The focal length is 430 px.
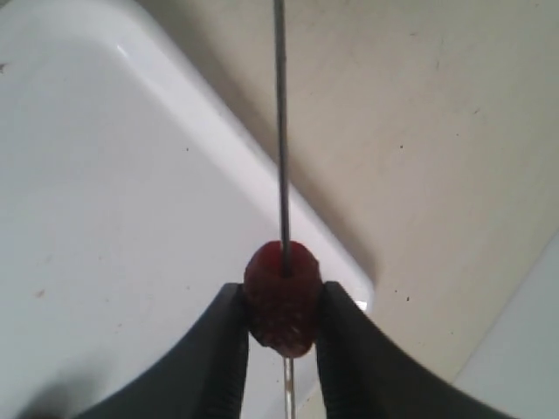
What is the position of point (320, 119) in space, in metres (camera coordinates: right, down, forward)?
(0.023, -0.038, 0.226)

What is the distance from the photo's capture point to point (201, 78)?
177 millimetres

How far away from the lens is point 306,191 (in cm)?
23.7

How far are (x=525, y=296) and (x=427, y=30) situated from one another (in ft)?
1.035

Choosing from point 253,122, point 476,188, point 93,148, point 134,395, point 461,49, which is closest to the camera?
point 134,395

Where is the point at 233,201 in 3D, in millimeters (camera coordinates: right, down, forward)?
(-22, 4, 211)

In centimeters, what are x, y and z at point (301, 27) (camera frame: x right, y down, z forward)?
(1.1, -7.7, 20.1)

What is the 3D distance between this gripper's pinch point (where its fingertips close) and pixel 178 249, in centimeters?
9.5

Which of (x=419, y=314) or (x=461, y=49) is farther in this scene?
(x=419, y=314)

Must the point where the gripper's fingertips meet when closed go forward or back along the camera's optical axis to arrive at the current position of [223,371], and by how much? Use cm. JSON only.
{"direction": "back", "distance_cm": 4.2}

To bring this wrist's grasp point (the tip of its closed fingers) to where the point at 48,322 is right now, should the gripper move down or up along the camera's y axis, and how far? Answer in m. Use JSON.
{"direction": "down", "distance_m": 0.020}

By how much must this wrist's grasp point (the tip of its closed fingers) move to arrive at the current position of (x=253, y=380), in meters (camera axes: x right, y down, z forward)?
(-0.016, 0.079, 0.140)

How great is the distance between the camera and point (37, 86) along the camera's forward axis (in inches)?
5.95

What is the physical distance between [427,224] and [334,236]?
97 mm

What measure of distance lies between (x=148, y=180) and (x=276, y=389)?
169 millimetres

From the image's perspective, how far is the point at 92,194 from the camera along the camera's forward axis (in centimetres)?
17.3

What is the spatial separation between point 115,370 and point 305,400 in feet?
0.446

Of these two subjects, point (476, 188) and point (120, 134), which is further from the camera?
point (476, 188)

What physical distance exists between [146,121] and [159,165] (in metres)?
0.020

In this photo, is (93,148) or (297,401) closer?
(93,148)

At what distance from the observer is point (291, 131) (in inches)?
8.58

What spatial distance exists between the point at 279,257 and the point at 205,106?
9.0cm

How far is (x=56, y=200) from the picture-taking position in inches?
6.54

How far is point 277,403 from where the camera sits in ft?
0.921

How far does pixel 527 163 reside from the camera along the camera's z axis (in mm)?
364

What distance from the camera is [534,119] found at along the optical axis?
0.346 metres

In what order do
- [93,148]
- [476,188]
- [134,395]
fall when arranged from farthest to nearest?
1. [476,188]
2. [93,148]
3. [134,395]
